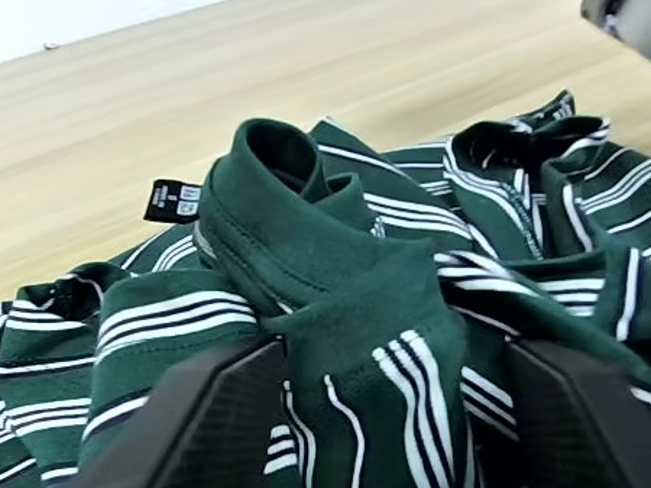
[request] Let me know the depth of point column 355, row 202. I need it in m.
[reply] 0.132
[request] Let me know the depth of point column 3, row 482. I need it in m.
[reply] 0.135
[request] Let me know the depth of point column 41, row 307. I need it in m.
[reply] 0.178
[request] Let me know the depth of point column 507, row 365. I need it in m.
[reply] 0.088
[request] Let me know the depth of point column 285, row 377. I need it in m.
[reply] 0.097
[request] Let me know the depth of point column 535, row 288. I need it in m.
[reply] 0.093
